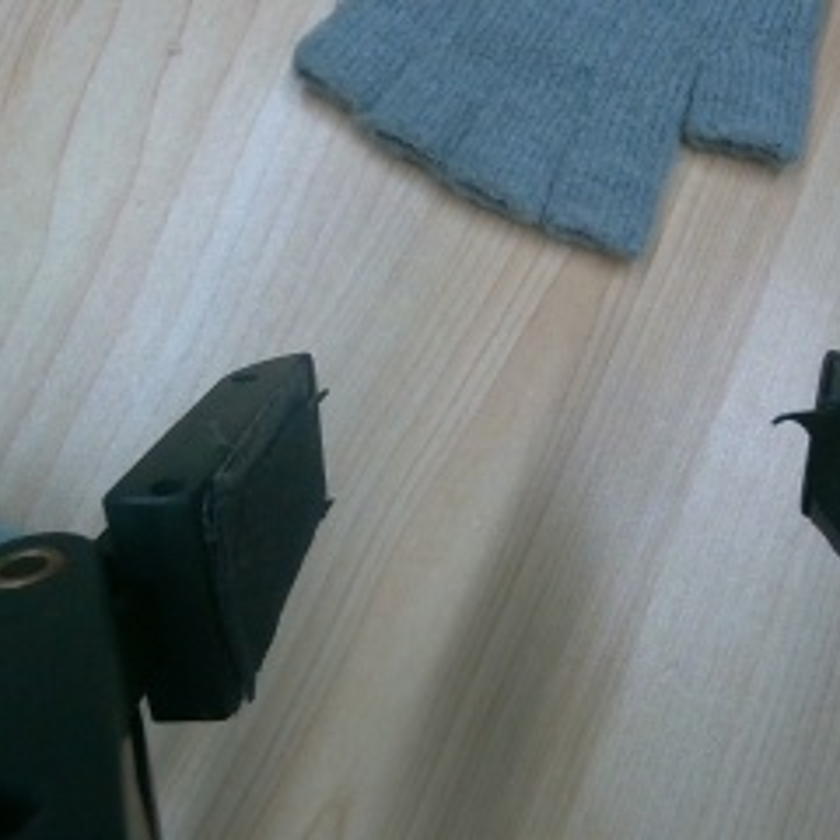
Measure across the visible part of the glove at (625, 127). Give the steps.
True span: about 10.3 cm
Edge pixels: (365, 127), (803, 127)
Span in pixels = 803 - 365 = 438 px
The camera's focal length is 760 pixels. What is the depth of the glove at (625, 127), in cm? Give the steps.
Distance from the camera = focal length * true span / span in pixels = 760 * 10.3 / 438 = 17.9 cm
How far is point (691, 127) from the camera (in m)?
0.18
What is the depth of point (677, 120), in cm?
18.0
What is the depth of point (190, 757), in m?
0.14
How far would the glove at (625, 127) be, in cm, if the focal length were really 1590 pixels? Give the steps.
Distance from the camera = focal length * true span / span in pixels = 1590 * 10.3 / 438 = 37.4 cm
